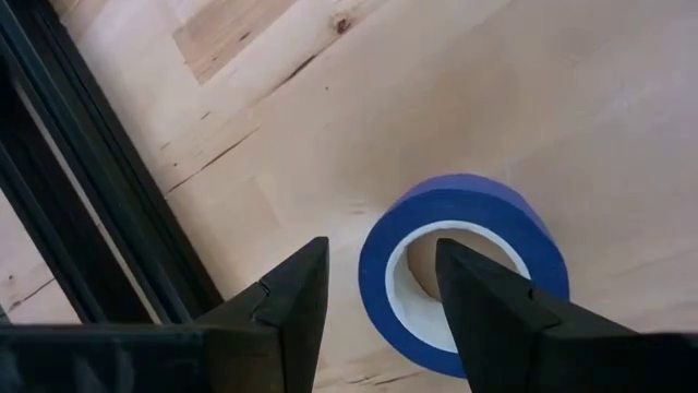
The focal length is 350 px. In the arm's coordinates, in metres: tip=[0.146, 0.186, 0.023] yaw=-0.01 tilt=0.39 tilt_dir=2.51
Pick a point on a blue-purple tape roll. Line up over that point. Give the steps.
Blue-purple tape roll: pixel (513, 219)
Going straight down, the gripper lands at: (384, 260)
Gap right in the picture: about 0.036 m
Gap up in the picture: about 0.015 m
Picture right, in the arm's axes = (cos(yaw), sin(yaw)) = (cos(-0.01), sin(-0.01)) = (1.000, -0.010)
Picture up, in the arm's axes = (-sin(yaw), cos(yaw)) = (0.010, 1.000)
Move = gap right * picture right + gap up * picture up = 0.036 * (1.000, -0.010) + 0.015 * (0.010, 1.000) = (0.036, 0.015) m
Target = tip + move = (0.146, 0.186) + (0.036, 0.015) = (0.182, 0.201) m
Distance to move = sqrt(0.036^2 + 0.015^2) = 0.039 m
Lined up before moving (within 0.02 m)? 0.039 >= 0.02, so no
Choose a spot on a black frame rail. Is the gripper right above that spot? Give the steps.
Black frame rail: pixel (65, 186)
Going straight down, the gripper lands at: (384, 260)
Gap right in the picture: about -0.157 m
Gap up in the picture: about 0.019 m
Picture right, in the arm's axes = (cos(yaw), sin(yaw)) = (cos(-0.01), sin(-0.01)) = (1.000, -0.010)
Picture up, in the arm's axes = (-sin(yaw), cos(yaw)) = (0.010, 1.000)
Move = gap right * picture right + gap up * picture up = -0.157 * (1.000, -0.010) + 0.019 * (0.010, 1.000) = (-0.157, 0.021) m
Target = tip + move = (0.146, 0.186) + (-0.157, 0.021) = (-0.011, 0.207) m
Distance to move = sqrt((-0.157)^2 + 0.021^2) = 0.158 m
Lined up (within 0.02 m)? 0.158 >= 0.02, so no
